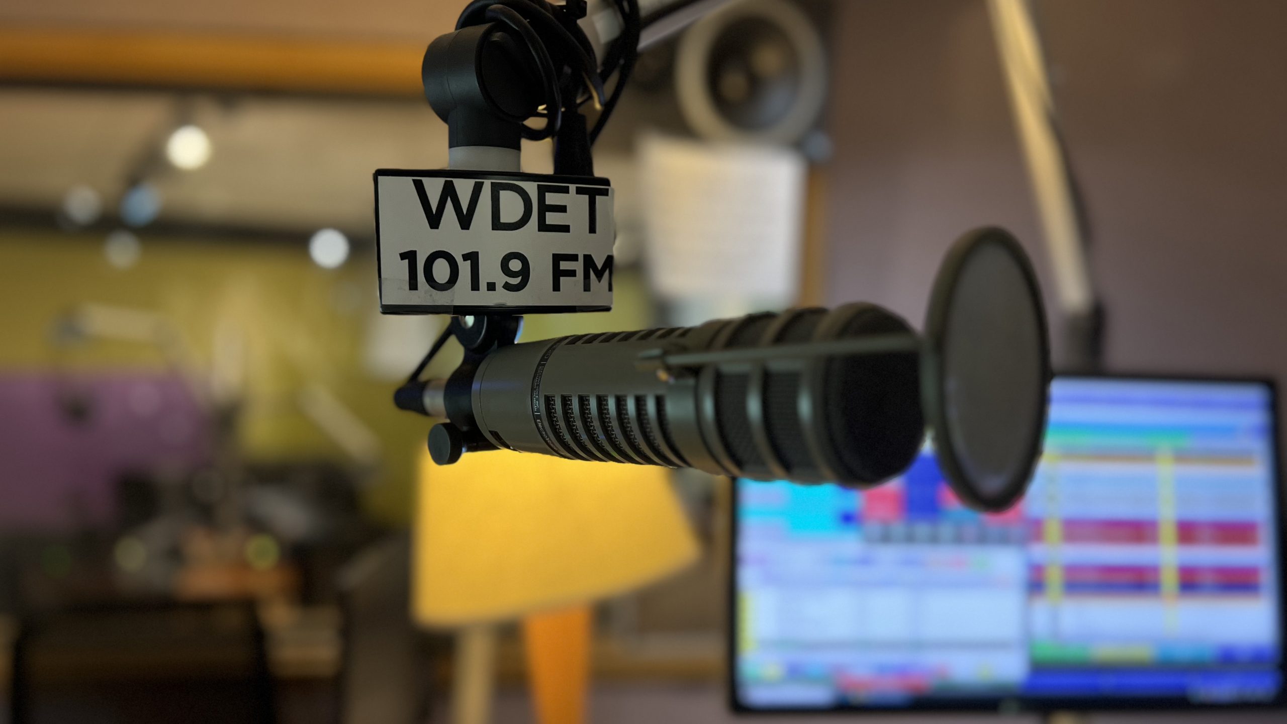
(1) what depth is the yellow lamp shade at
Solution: That's 1.369 m.
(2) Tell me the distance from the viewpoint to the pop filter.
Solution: Estimated at 0.483 m.
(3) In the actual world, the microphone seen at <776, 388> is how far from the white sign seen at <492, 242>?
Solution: It comes to 0.175 m.
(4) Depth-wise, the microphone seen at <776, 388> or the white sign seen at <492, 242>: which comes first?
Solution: That's the microphone.
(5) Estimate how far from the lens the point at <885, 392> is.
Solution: It's about 0.513 m away.
